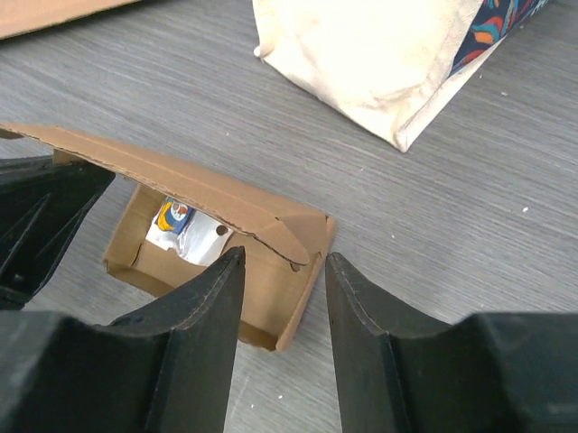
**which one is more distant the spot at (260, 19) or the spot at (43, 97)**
the spot at (43, 97)

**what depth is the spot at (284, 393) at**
approximately 22.0cm

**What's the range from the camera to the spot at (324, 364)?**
approximately 22.2cm

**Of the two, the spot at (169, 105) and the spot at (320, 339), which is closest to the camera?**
the spot at (320, 339)

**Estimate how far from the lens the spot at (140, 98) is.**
approximately 29.1cm

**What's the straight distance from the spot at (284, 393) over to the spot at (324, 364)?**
approximately 3.1cm

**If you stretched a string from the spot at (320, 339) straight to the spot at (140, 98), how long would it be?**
approximately 23.6cm

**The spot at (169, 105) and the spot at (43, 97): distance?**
approximately 11.5cm

